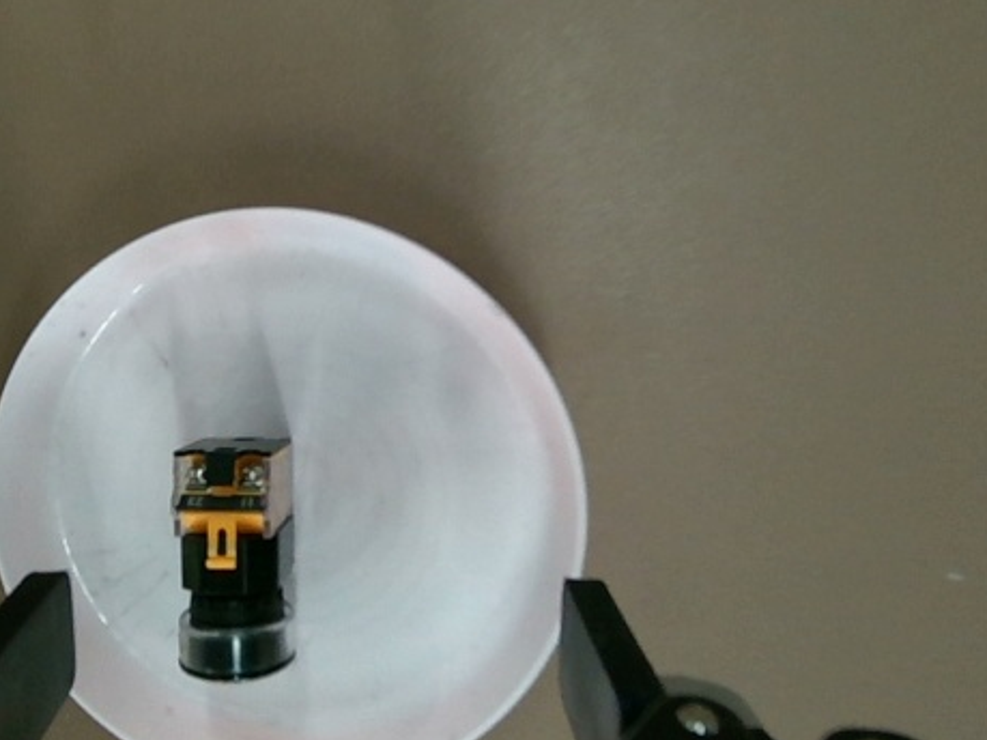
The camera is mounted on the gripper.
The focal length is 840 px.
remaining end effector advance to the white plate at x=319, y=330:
99 mm
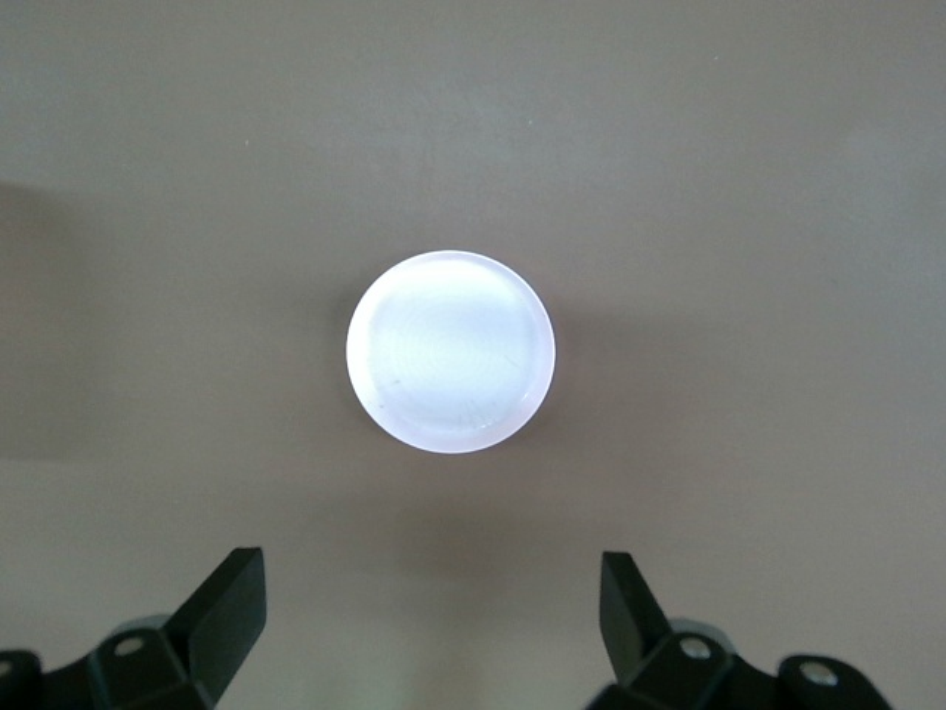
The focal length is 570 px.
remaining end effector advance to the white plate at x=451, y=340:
361 mm
